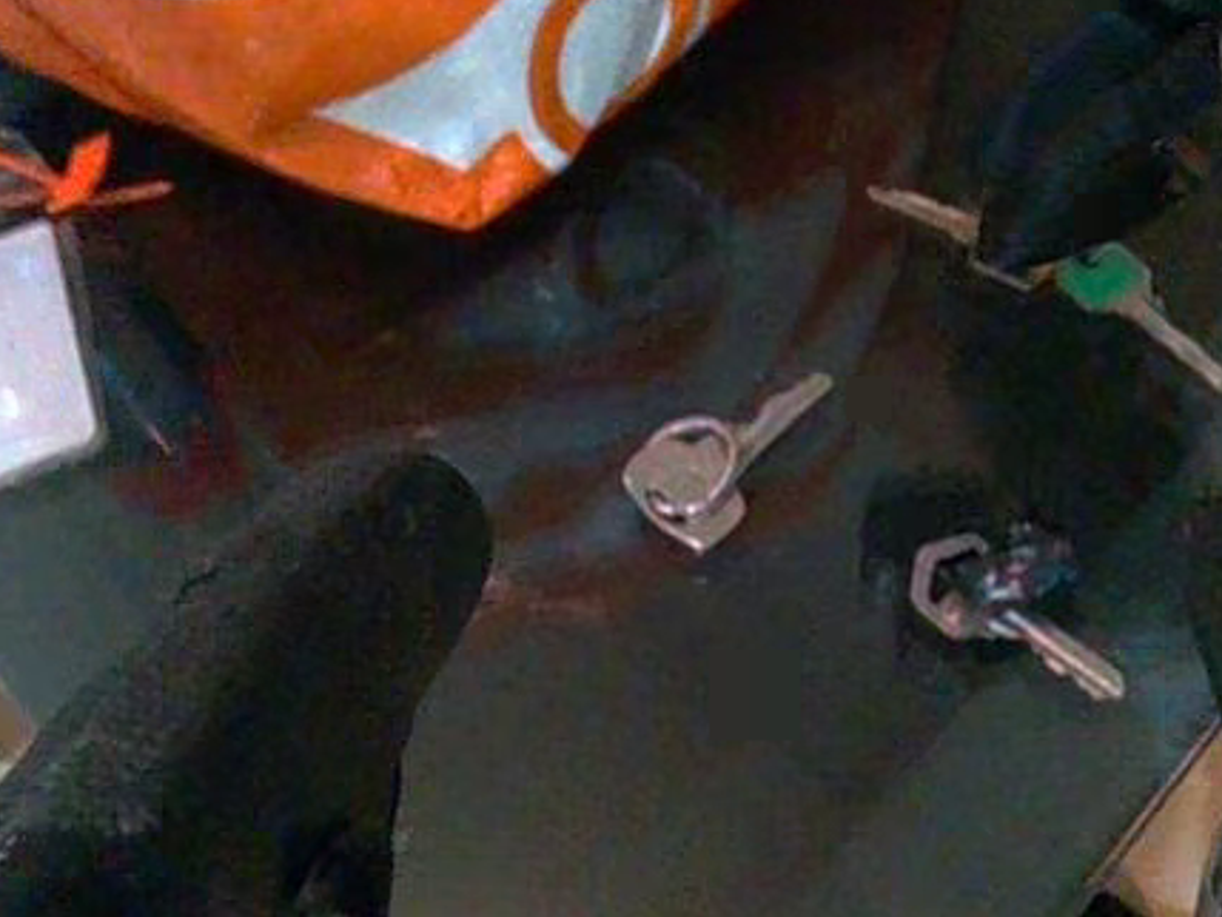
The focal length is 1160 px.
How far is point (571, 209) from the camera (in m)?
0.300
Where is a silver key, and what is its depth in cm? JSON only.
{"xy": [702, 471], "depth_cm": 25.0}
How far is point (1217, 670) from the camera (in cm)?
9.6
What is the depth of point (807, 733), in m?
0.227
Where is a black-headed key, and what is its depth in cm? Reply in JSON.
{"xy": [1009, 585], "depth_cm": 22.6}
